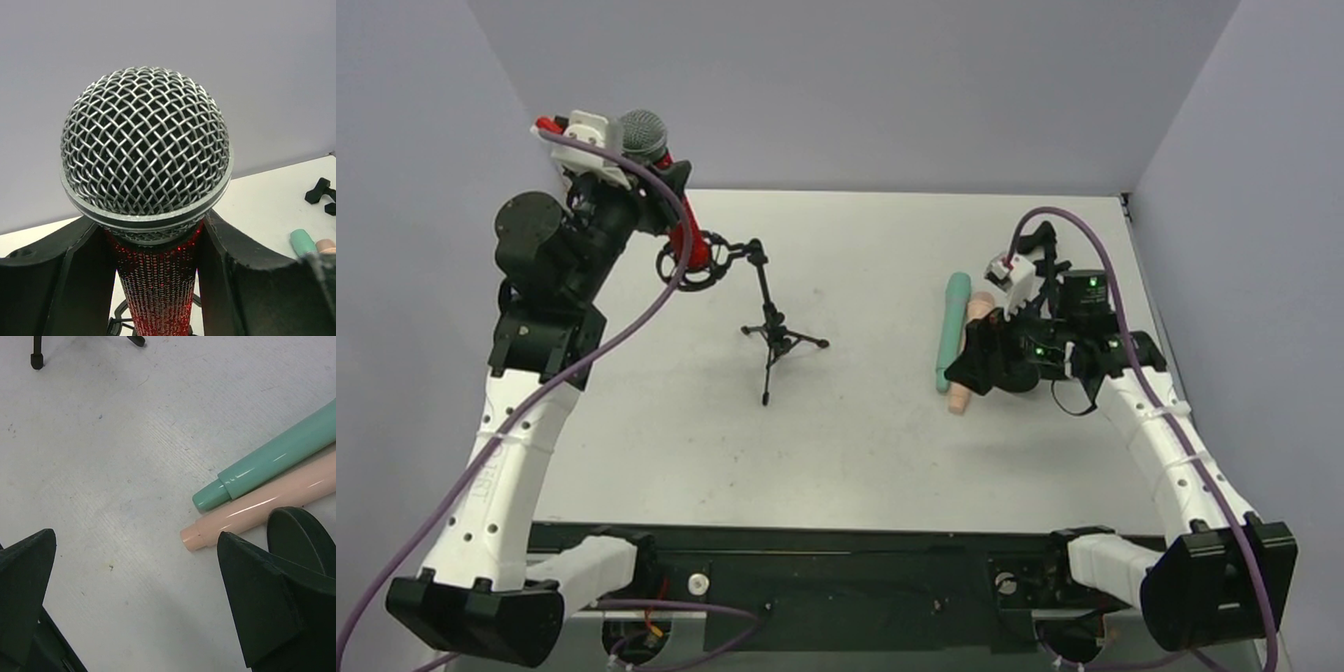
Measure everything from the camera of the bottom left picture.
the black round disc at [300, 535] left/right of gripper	Right.
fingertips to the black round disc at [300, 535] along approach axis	2.8 centimeters.
